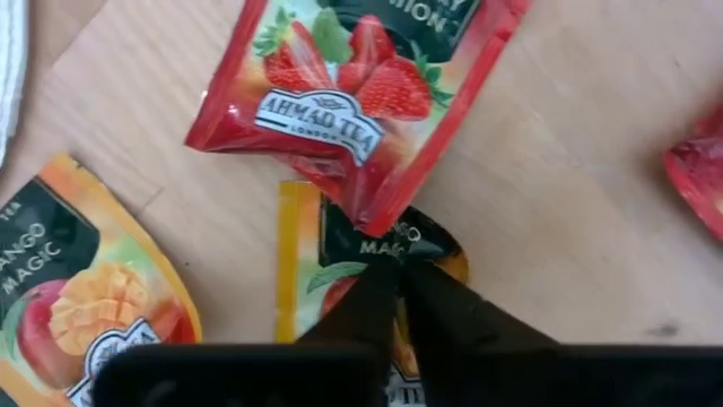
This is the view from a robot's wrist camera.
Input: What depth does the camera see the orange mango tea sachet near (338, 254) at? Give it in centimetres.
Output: about 8.3 centimetres
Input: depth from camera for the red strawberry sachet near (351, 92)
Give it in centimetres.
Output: about 7.1 centimetres
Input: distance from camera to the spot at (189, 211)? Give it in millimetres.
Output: about 81 millimetres
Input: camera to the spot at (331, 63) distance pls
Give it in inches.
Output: about 2.7 inches
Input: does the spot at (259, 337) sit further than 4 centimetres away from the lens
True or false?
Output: true
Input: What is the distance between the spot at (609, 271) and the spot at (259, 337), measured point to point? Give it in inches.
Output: about 3.2 inches
